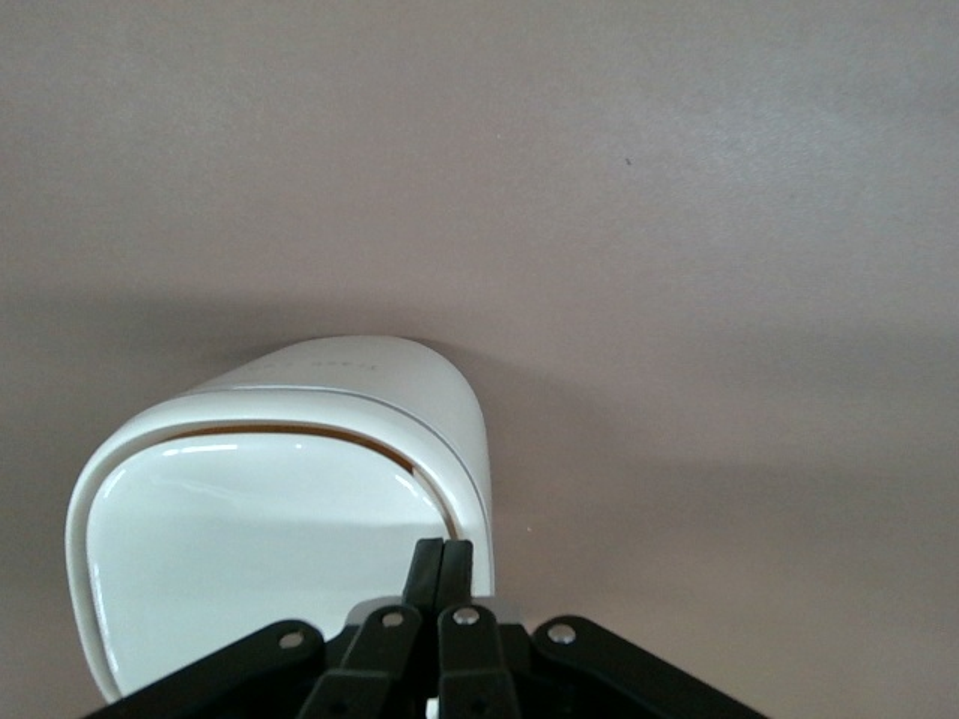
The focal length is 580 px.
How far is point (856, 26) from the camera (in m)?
0.255
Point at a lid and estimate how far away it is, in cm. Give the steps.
Pixel: (225, 532)
Opposite edges: (91, 582), (429, 489)
Apparent size = √((429 − 91)² + (582 − 489)²) = 351 px
Real size ≈ 10.7 cm
Depth = focal length × real size ÷ apparent size = 580 × 10.7 ÷ 351 = 17.7 cm
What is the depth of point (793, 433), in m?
0.297
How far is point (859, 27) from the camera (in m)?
0.255
